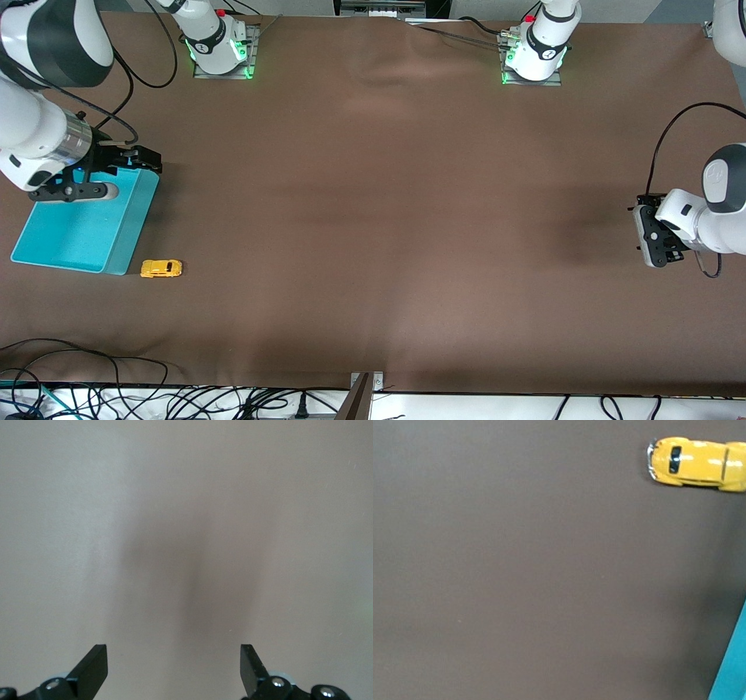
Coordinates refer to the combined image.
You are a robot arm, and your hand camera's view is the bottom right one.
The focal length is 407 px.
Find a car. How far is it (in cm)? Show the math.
Position in the image: (701, 462)
Edge pixels: (699, 486), (703, 440)
Apparent size = √((703 − 699)² + (486 − 440)²) = 46 px
Real size ≈ 4.5 cm
Depth = focal length × real size ÷ apparent size = 407 × 4.5 ÷ 46 = 39.8 cm
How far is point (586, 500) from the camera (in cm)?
44.7
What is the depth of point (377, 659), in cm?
50.8
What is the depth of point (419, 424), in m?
0.427
